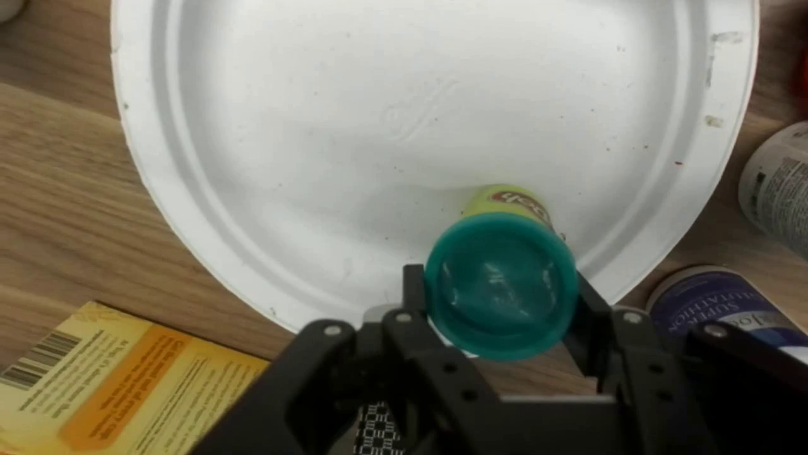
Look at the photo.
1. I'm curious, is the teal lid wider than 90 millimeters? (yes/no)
No
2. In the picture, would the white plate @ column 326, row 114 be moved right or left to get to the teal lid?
right
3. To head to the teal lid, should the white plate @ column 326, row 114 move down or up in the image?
down
